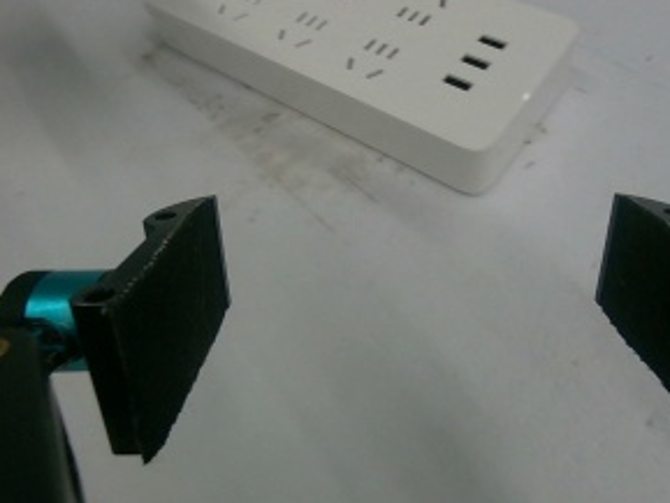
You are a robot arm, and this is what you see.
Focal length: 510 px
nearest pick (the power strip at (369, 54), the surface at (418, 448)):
surface at (418, 448)
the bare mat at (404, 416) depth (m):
0.173
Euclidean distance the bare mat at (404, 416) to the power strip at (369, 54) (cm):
15.3
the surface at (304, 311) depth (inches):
7.9
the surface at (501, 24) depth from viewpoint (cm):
21.7
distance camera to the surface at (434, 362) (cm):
18.0
